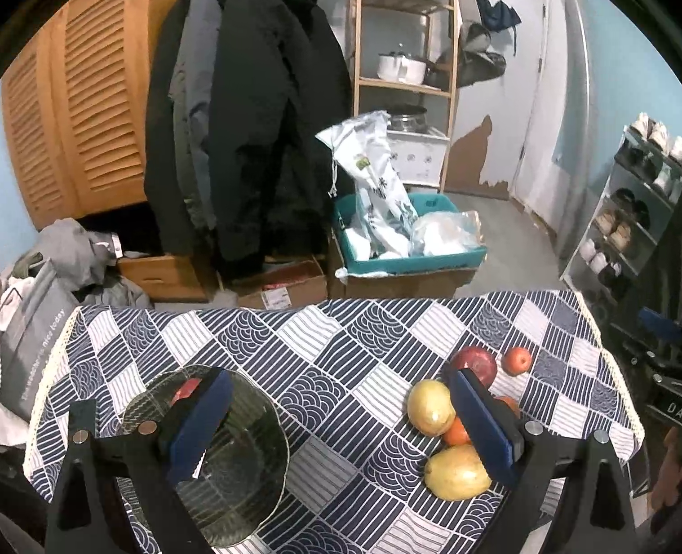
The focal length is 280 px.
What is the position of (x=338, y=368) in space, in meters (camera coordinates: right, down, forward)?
(-0.004, 0.120, 0.351)

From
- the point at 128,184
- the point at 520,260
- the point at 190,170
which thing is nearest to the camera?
the point at 190,170

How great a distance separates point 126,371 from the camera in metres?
0.34

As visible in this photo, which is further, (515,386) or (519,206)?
(519,206)

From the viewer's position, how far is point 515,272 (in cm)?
114.2

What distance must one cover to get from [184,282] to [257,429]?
689mm

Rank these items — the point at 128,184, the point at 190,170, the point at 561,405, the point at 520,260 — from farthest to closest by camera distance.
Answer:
the point at 520,260 > the point at 128,184 > the point at 190,170 > the point at 561,405

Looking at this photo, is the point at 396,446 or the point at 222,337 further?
the point at 222,337

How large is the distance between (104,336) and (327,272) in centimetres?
61.7

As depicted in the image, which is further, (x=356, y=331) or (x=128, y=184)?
(x=128, y=184)

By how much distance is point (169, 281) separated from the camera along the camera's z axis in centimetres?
81.1

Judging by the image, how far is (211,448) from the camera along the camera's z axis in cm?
27.7

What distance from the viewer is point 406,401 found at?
13.33 inches

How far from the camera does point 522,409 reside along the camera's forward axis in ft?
1.06

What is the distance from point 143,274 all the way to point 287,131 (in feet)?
2.27

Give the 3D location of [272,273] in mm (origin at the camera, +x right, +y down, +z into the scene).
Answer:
(-213, -12, 835)

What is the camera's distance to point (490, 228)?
141.7 cm

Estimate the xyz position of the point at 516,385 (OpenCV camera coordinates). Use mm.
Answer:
(286, 172, 355)

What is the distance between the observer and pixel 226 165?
476mm

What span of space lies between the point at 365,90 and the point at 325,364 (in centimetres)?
92.7

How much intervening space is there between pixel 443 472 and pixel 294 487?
0.17m

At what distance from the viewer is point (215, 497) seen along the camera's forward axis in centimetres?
22.7

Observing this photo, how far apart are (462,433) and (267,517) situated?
251 millimetres
